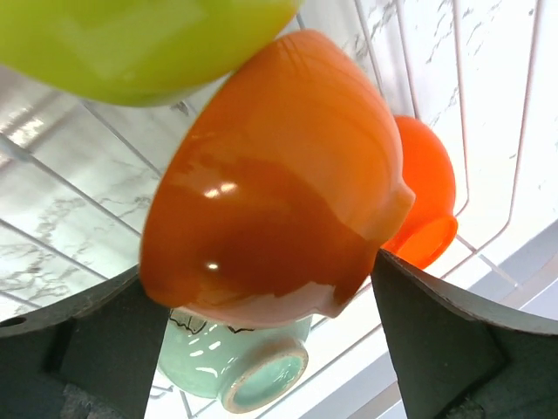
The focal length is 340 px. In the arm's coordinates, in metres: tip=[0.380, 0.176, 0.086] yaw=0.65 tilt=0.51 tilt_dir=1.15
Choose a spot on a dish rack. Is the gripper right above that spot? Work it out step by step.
Dish rack: at (76, 196)
Going straight down, the gripper lands at: (219, 180)
Error right in the image ≈ -0.074 m
Error up in the image ≈ 0.010 m, after correcting for the viewing angle (in raw pixels, the point is below the landing spot)
Image right, in the arm's axes = (cos(yaw), sin(yaw)) = (cos(0.65), sin(0.65)) = (0.796, 0.605)
Image up, in the arm's axes = (-sin(yaw), cos(yaw)) = (-0.605, 0.796)
Move = error right · image right + error up · image up = -0.074 · (0.796, 0.605) + 0.010 · (-0.605, 0.796) = (-0.065, -0.037) m
Target = tip + move = (0.380, 0.176) + (-0.065, -0.037) = (0.315, 0.139) m
Distance to move = √((-0.065)² + (-0.037)²) = 0.075 m
Lined up (within 0.02 m)? 0.075 ≥ 0.02, so no
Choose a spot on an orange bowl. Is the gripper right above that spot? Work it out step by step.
Orange bowl: at (282, 195)
Going straight down, the gripper lands at: (219, 180)
Error right in the image ≈ -0.010 m, after correcting for the viewing angle (in raw pixels, the point is right of the landing spot)
Error up in the image ≈ 0.051 m, after correcting for the viewing angle (in raw pixels, the point is below the landing spot)
Image right, in the arm's axes = (cos(yaw), sin(yaw)) = (cos(0.65), sin(0.65)) = (0.796, 0.605)
Image up, in the arm's axes = (-sin(yaw), cos(yaw)) = (-0.605, 0.796)
Move = error right · image right + error up · image up = -0.010 · (0.796, 0.605) + 0.051 · (-0.605, 0.796) = (-0.039, 0.035) m
Target = tip + move = (0.380, 0.176) + (-0.039, 0.035) = (0.341, 0.211) m
Distance to move = √((-0.039)² + 0.035²) = 0.052 m
Lined up (within 0.02 m)? 0.052 ≥ 0.02, so no
